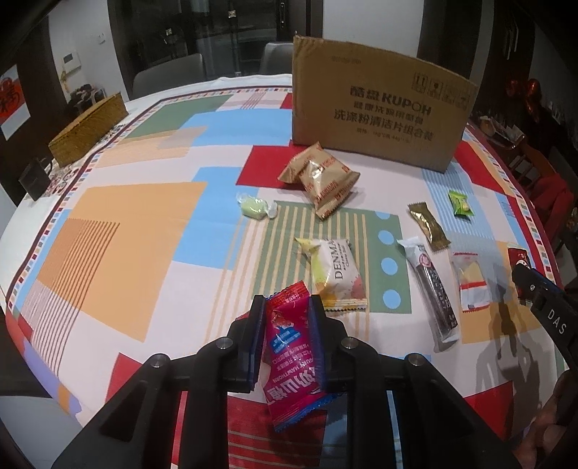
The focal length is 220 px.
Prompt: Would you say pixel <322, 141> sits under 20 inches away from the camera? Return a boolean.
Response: True

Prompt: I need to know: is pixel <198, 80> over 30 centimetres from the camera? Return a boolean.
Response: True

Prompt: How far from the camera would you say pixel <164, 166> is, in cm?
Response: 27.6 centimetres

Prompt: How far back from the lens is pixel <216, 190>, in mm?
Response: 239 millimetres

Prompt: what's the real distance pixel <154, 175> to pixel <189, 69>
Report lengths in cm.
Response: 72.7 centimetres

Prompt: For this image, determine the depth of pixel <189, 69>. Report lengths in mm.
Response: 618 millimetres

